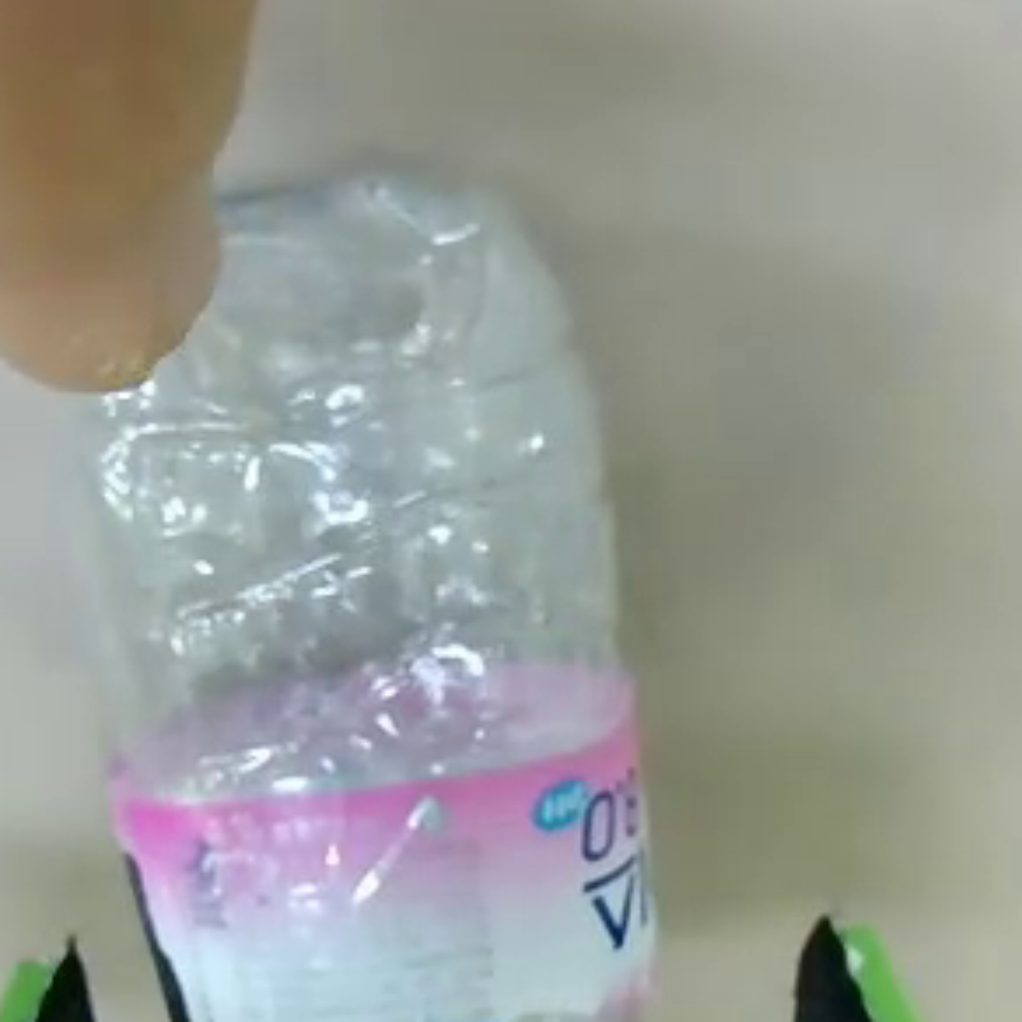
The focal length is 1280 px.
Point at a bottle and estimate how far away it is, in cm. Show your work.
Position in the image: (372, 820)
Edges: (118, 816), (637, 766)
Span in the image = sqrt((637 - 118)^2 + (816 - 766)^2) = 521 px
True span: about 5.1 cm
Depth = focal length * true span / span in the image = 1280 * 5.1 / 521 = 12.5 cm
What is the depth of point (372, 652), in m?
0.121
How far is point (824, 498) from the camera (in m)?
0.157
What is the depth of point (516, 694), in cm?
11.9
